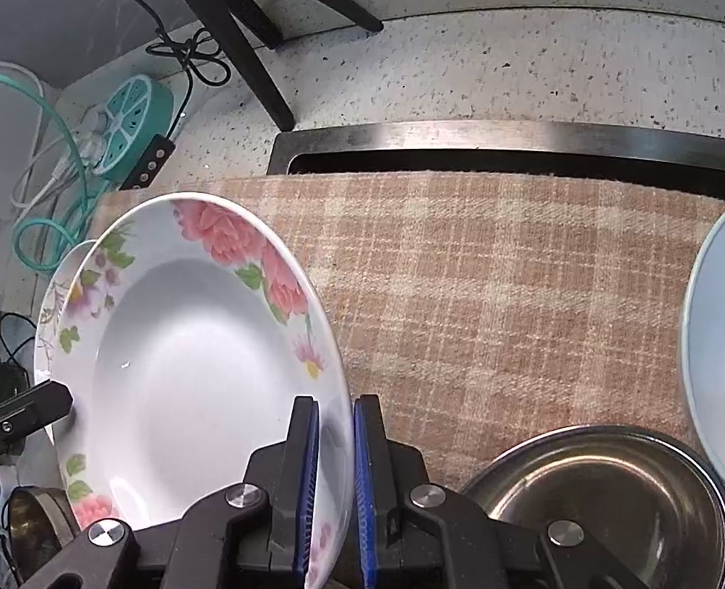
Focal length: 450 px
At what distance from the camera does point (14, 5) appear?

274 mm

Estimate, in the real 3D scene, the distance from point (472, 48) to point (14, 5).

437 mm

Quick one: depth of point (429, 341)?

206 mm

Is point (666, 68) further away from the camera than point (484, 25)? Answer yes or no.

No

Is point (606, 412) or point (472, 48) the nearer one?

Point (606, 412)

